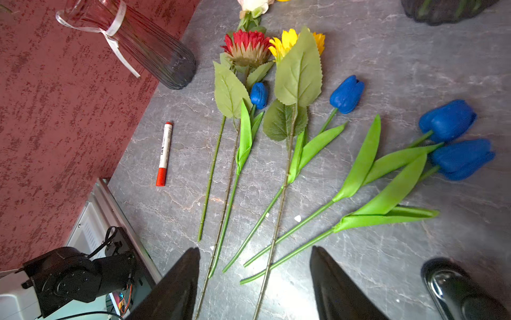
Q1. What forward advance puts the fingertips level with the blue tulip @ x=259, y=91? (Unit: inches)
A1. Around 10.2 in to go.

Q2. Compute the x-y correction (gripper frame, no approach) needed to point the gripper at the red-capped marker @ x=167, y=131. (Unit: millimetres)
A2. Move 204 mm to the left and 53 mm down.

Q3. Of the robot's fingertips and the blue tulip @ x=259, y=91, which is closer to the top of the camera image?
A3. The blue tulip @ x=259, y=91 is nearer the top of the camera image than the robot's fingertips.

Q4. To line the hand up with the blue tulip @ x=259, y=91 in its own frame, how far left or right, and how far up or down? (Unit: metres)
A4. The alignment correction needed for the blue tulip @ x=259, y=91 in gripper coordinates is 0.011 m to the right and 0.043 m up.

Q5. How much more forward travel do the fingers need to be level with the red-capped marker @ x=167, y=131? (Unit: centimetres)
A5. About 34.2 cm along the axis.

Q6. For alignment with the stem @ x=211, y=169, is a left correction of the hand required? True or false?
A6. true

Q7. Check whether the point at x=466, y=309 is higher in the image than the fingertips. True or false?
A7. False.

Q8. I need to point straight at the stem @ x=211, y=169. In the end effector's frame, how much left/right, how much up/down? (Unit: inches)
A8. The in-plane displacement from the gripper axis to the stem @ x=211, y=169 amounts to 3.2 in to the left and 3.5 in down.

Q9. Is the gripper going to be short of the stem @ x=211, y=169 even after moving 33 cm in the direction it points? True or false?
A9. false

